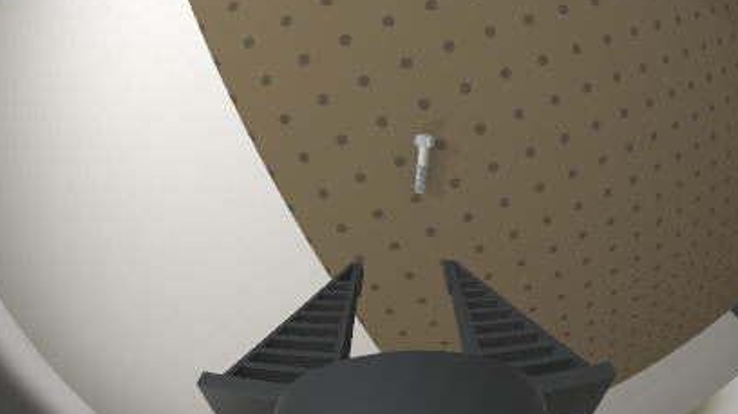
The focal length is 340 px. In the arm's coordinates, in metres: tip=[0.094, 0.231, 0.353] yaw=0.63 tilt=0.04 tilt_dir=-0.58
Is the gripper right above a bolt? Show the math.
Bolt: pixel (422, 159)
Where the gripper would land: (395, 142)
Gap right in the picture ≈ 0.030 m
Gap up in the picture ≈ -0.018 m
Picture right, in the arm's axes = (cos(yaw), sin(yaw)) = (cos(0.63), sin(0.63)) = (0.808, 0.589)
Picture up, in the arm's axes = (-sin(yaw), cos(yaw)) = (-0.589, 0.808)
Move = gap right × picture right + gap up × picture up = 0.030 × (0.808, 0.589) + (-0.018) × (-0.589, 0.808) = (0.035, 0.003) m
Goal = tip + move = (0.094, 0.231) + (0.035, 0.003) = (0.129, 0.234) m
Length of the move = √(0.035² + 0.003²) = 0.035 m
Lined up (within 0.02 m)? 0.035 ≥ 0.02, so no
